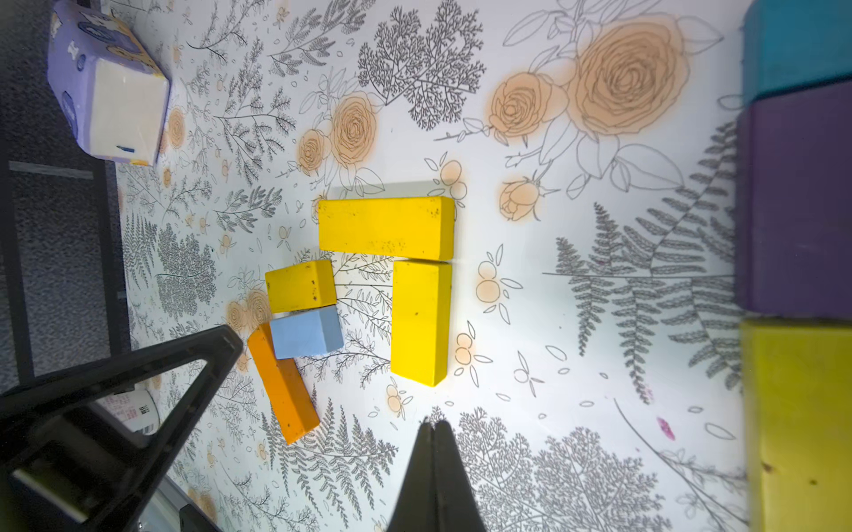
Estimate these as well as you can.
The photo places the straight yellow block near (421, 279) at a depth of 0.16 meters.
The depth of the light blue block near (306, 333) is 0.21 meters.
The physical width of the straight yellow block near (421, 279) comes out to 0.03 meters.
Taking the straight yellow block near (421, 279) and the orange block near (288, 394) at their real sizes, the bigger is the orange block.
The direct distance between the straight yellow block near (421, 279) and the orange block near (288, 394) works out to 0.15 meters.
